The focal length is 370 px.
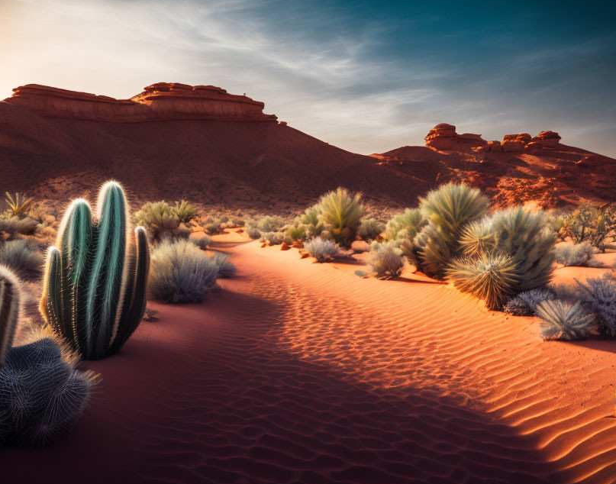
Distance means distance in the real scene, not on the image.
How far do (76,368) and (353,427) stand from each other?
9.58 feet

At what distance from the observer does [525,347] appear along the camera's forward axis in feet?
16.9

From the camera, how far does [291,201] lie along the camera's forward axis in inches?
1759

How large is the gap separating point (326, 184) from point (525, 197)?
24984mm

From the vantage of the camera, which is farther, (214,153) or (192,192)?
(214,153)

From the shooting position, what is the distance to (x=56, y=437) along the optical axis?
267 cm

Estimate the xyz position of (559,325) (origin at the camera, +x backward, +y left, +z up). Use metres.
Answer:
(-5.12, -3.57, -1.19)

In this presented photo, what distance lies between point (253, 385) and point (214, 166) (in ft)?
166

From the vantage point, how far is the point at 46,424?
2.57 m

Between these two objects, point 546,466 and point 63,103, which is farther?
point 63,103

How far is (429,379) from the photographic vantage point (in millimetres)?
4681

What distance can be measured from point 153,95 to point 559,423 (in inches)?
2726

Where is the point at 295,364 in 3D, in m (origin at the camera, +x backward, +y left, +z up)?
(-5.02, 0.16, -1.67)

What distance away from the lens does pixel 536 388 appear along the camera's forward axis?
422 cm

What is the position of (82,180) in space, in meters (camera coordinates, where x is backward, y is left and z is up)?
(-40.86, 24.76, 6.80)

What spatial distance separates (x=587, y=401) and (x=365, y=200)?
43537 mm

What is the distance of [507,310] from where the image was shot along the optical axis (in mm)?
6377

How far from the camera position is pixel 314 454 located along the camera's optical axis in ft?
10.3

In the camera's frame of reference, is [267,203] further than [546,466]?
Yes

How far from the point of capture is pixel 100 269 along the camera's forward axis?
13.4 ft

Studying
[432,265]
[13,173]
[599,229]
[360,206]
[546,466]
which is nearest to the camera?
[546,466]

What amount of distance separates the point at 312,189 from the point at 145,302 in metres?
45.9

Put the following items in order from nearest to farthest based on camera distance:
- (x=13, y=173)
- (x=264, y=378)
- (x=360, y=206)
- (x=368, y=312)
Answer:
(x=264, y=378)
(x=368, y=312)
(x=360, y=206)
(x=13, y=173)
